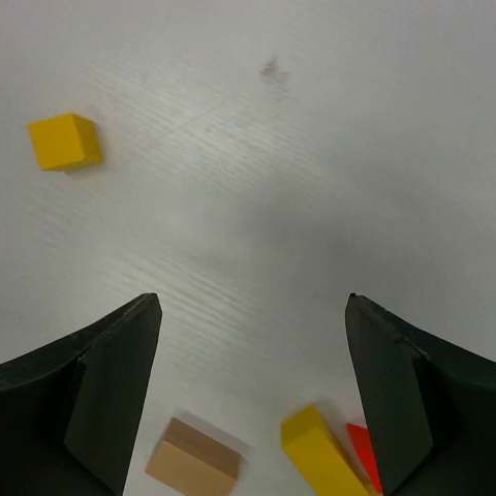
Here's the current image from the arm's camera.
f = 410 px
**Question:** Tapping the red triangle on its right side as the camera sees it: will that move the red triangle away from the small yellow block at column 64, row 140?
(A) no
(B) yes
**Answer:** (A) no

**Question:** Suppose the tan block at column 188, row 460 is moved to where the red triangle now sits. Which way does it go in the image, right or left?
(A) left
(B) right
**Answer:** (B) right

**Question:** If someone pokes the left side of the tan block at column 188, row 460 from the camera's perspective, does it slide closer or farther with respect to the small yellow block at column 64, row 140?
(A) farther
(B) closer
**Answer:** (A) farther

